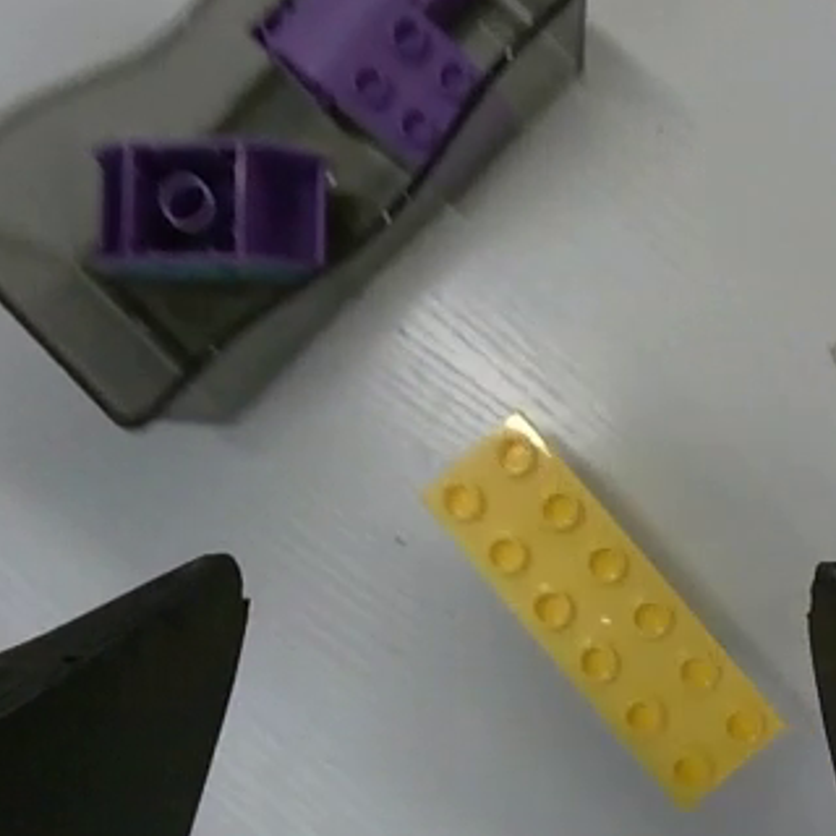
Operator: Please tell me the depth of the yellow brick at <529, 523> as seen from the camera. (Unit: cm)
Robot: 23.5 cm
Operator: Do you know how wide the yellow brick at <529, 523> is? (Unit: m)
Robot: 0.030 m
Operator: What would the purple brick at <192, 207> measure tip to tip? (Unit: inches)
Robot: 2.3 in
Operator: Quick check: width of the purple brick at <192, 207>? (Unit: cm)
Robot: 3.5 cm
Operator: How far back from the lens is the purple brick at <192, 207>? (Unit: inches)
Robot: 10.6 in
